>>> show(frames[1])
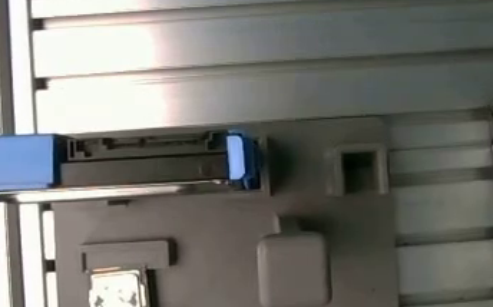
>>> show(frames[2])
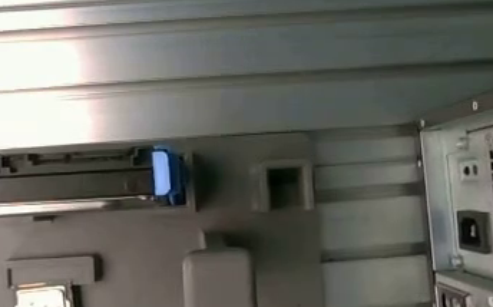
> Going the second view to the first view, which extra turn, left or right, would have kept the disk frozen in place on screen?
right
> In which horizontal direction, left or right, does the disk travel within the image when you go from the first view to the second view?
left
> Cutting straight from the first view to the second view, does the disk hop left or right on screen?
left
